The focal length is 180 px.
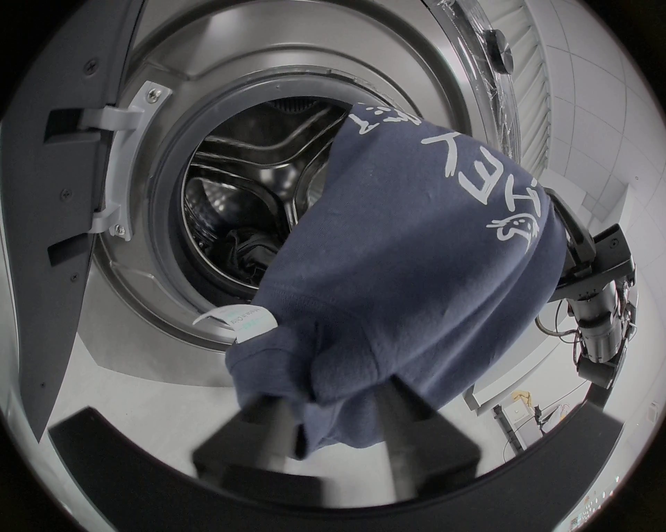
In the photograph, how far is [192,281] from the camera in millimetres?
178

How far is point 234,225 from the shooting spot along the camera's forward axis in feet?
1.38

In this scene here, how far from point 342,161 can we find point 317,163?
362 millimetres

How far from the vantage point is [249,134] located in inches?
11.89

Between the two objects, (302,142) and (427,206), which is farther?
(302,142)

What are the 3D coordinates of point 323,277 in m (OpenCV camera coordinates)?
(-0.005, 0.006, 0.089)

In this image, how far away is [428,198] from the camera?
0.08 m

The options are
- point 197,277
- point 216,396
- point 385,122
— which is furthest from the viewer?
point 216,396

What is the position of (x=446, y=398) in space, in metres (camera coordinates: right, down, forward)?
(0.081, 0.095, 0.096)

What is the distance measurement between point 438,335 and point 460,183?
8.0 centimetres

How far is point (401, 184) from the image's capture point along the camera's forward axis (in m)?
0.08

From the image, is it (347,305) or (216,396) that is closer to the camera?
(347,305)

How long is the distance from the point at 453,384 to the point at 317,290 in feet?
0.38

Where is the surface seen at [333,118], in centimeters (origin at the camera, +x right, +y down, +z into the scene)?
(0.2, -33.7, 34.2)

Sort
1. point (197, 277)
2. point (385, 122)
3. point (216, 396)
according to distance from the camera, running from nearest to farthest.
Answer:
point (385, 122)
point (197, 277)
point (216, 396)

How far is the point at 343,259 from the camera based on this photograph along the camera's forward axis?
3.38 inches

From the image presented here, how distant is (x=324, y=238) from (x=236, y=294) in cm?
23.6

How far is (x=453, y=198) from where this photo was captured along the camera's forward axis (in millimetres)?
81

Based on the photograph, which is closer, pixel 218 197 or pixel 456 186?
pixel 456 186

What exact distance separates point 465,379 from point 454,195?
12.0cm

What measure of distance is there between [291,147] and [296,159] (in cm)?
3.1

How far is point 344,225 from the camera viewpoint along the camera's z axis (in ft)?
0.27

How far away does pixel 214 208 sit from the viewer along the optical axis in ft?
1.24
